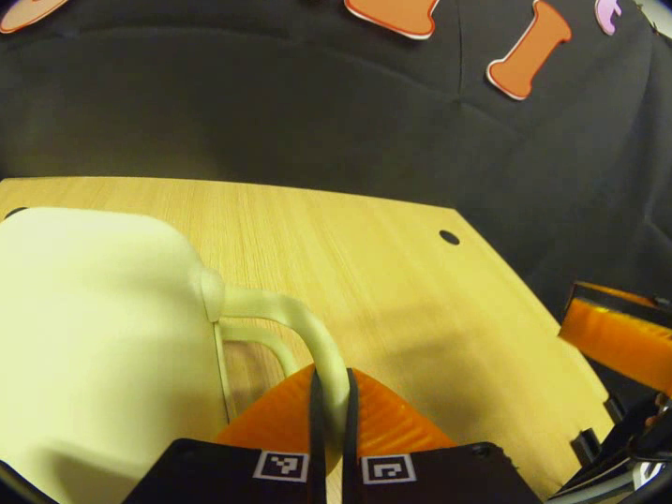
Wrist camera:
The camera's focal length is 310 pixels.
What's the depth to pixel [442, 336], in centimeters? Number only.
41.6
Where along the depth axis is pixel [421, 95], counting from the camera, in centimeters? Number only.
42.3
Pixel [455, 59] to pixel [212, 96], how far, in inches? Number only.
15.4
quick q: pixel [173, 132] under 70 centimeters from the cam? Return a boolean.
True
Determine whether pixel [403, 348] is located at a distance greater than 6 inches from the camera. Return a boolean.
True
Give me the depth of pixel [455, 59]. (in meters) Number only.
0.371
